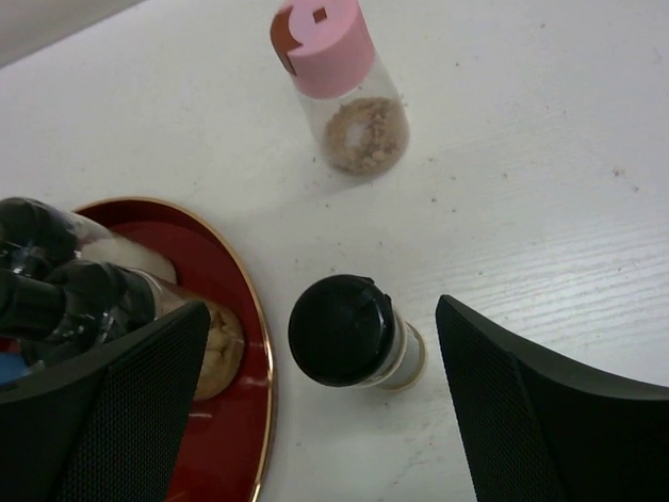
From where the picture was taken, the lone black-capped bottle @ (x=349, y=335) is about 14.7 centimeters away.
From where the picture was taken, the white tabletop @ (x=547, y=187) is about 24.9 centimeters away.
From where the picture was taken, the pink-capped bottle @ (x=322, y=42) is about 19.8 centimeters away.
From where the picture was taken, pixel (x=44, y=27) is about 50.5 centimeters away.
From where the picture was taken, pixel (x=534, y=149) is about 25.9 centimeters away.
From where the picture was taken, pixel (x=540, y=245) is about 23.9 centimeters away.
